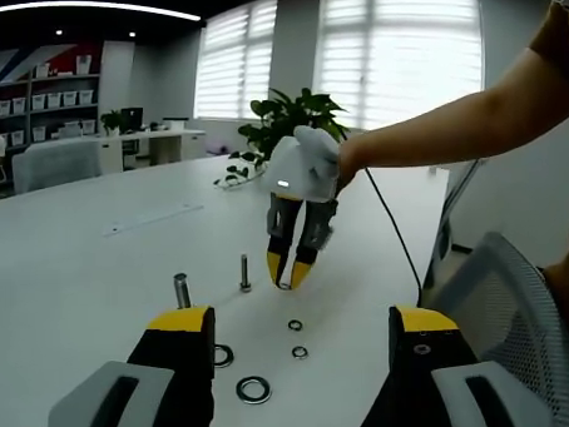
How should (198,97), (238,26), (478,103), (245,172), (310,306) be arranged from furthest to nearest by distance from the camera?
(198,97) > (238,26) > (245,172) > (310,306) > (478,103)

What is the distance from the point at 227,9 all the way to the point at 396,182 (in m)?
3.690

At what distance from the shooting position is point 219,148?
362.3 centimetres

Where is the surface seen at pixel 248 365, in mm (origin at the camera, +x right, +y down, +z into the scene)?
(-41, 173, 266)

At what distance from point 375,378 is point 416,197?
910mm

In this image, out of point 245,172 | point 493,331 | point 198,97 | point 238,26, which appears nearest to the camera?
point 493,331

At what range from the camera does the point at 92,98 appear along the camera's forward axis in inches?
125.51

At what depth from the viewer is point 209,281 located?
412 mm

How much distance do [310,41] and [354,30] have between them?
1.660ft

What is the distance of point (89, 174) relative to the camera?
3.647 feet

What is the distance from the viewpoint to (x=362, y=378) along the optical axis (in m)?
0.249

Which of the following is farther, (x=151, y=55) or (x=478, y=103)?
(x=151, y=55)

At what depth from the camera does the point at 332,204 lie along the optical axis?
0.311 meters

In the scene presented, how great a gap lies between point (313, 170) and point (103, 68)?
15.997 ft

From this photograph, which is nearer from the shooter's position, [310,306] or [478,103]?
[478,103]

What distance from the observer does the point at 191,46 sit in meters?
3.605

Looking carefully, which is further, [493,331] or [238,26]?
[238,26]

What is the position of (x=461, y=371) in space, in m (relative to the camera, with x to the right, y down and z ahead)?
(0.051, 0.048, 0.055)

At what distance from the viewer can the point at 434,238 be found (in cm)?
62.2

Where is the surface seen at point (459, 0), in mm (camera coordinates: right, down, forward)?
(1533, -1841, 1364)

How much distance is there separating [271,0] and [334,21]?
1096 millimetres

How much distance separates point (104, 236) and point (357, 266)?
0.546 m

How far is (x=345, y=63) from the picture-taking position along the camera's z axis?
2.251 metres
